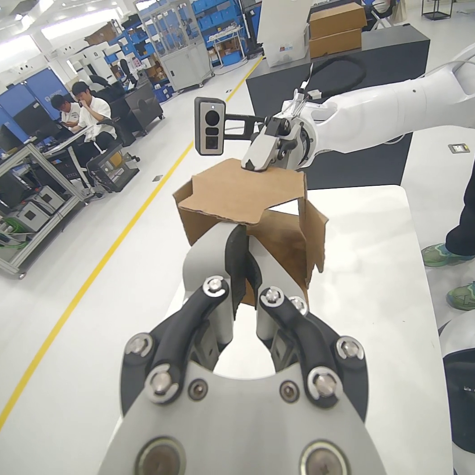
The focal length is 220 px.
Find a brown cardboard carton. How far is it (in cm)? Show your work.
Position in the image: (347, 17)
Opposite edges: (309, 26), (364, 13)
Size in the image = sqrt((364 - 309)**2 + (26 - 13)**2) = 57 px
Real size ~ 21.0 cm
Depth = focal length * real size / size in the image = 220 * 21.0 / 57 = 81.1 cm
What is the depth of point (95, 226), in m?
2.340
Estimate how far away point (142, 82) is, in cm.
419.7
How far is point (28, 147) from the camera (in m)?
2.209
